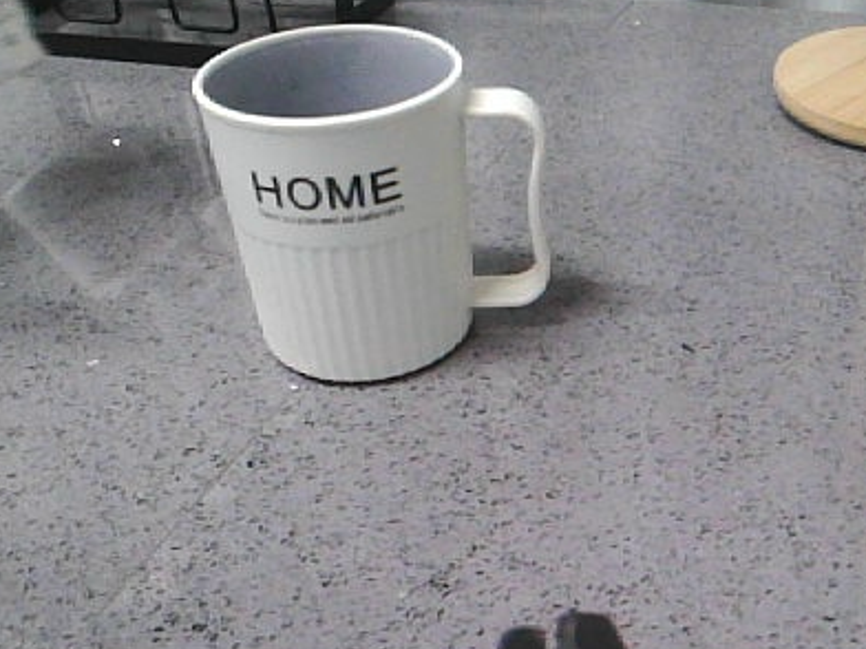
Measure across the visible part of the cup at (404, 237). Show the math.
Real size ~ 11.1 cm
Endpoints: (344, 25), (439, 358)
Size in the image = sqrt((439 - 344)**2 + (358 - 25)**2) = 346 px
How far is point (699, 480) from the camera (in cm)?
31.7
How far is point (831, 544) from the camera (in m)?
0.294
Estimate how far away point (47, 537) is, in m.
0.308
